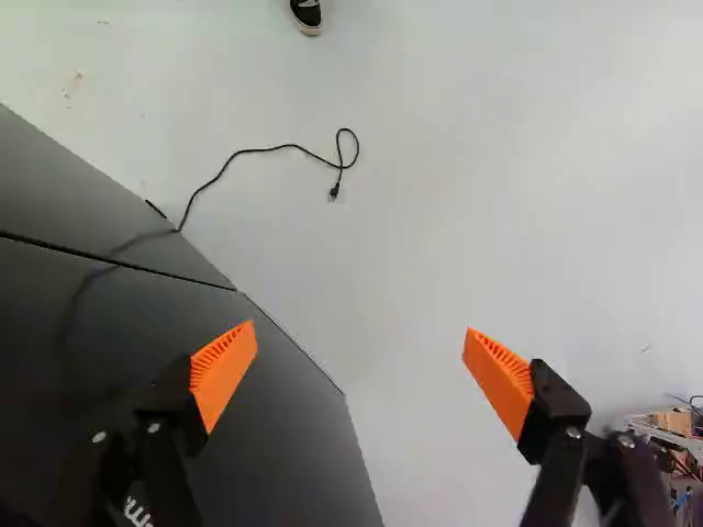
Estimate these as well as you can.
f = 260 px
In the real scene, the surface at x=77, y=150 and the surface at x=487, y=281 are separated by 1500 mm, point to point.
The estimated depth of the surface at x=487, y=281 from the camera is 1025 mm.
Checking the surface at x=650, y=348 against the surface at x=176, y=514, the farther from the camera turns out to be the surface at x=650, y=348.
